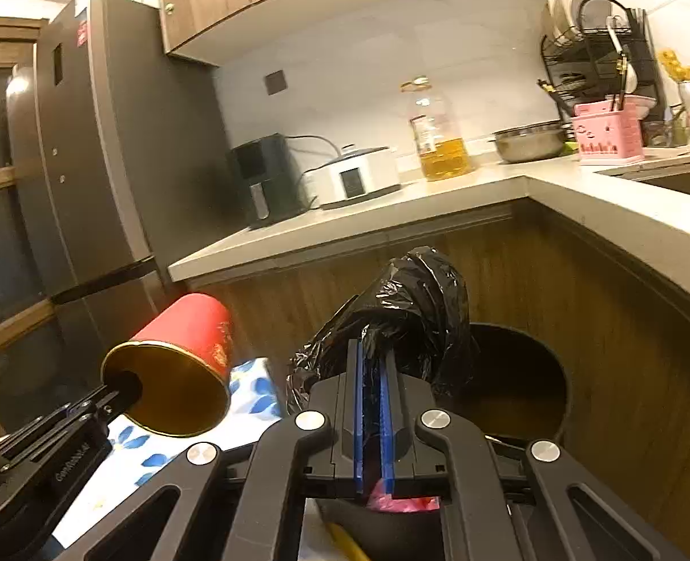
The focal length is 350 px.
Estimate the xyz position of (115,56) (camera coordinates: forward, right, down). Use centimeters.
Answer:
(75.0, -72.6, -67.1)

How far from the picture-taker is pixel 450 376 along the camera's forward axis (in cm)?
13.1

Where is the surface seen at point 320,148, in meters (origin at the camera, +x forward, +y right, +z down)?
(1.297, -0.099, -0.507)

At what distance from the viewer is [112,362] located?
0.161m

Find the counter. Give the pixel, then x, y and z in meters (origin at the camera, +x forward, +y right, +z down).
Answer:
(628, 224), at (0.260, 0.276, -0.052)

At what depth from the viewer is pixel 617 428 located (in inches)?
14.82

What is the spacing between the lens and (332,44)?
1.152 m

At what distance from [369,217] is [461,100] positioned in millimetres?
721

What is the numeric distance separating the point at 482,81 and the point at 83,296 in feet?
5.285

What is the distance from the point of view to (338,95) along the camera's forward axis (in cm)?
121.9

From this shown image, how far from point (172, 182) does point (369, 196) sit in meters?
0.640

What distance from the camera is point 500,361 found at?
317 mm

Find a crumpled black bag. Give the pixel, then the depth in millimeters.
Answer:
(417, 310), 125 millimeters

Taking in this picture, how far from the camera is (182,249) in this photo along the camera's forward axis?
1.038 m

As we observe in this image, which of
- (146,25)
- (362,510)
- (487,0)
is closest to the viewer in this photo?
(362,510)

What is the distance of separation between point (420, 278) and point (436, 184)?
855mm

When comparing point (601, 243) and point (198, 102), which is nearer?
point (601, 243)

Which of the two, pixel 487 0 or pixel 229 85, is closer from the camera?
pixel 487 0

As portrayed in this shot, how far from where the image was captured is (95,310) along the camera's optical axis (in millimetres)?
964
